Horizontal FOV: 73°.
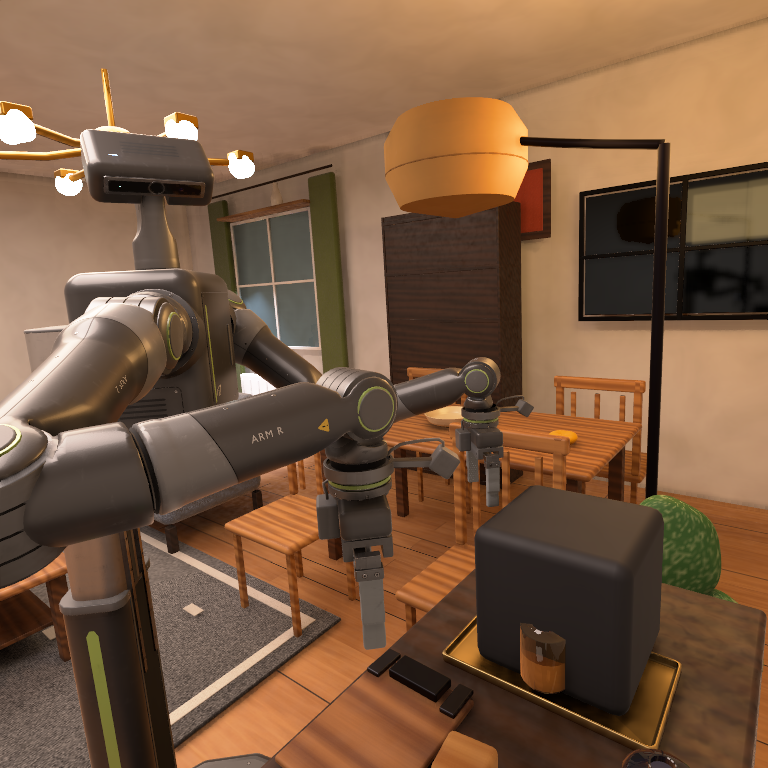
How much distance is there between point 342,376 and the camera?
0.481m

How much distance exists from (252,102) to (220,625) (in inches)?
124.78

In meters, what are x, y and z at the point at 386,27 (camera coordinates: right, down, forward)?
(0.012, -1.772, 2.555)

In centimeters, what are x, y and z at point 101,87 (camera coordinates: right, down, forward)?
(-168.0, -176.3, 305.8)

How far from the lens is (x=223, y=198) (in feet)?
18.761

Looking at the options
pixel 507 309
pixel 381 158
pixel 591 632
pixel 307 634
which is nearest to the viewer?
pixel 591 632

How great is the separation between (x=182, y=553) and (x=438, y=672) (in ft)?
8.305

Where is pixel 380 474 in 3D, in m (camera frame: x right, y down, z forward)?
(-0.003, 0.085, 0.485)

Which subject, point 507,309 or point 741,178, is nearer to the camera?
point 741,178

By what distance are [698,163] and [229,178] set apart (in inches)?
174.91

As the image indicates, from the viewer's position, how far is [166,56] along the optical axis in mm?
2721

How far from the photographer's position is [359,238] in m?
4.623

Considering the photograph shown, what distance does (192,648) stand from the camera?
6.916ft

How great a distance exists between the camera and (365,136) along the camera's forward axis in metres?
4.337

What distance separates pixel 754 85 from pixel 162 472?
362.4cm

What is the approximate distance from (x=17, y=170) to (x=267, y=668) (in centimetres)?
507.2

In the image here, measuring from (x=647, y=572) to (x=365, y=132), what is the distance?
4.255m

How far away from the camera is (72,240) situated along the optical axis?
5257 millimetres

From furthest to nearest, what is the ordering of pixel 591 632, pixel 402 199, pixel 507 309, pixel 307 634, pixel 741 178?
pixel 507 309 > pixel 741 178 > pixel 307 634 > pixel 402 199 > pixel 591 632

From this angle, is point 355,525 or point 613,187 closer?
point 355,525

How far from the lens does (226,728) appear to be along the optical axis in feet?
5.683

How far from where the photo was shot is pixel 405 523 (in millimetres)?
3166

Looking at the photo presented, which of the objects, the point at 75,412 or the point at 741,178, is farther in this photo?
the point at 741,178
